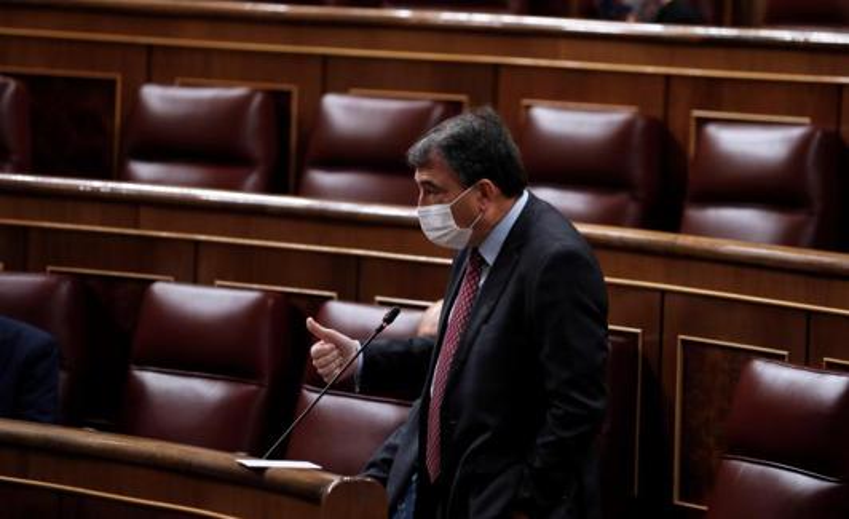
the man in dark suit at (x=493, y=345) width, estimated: 0.55 meters.
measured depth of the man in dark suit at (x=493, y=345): 4.73 meters.
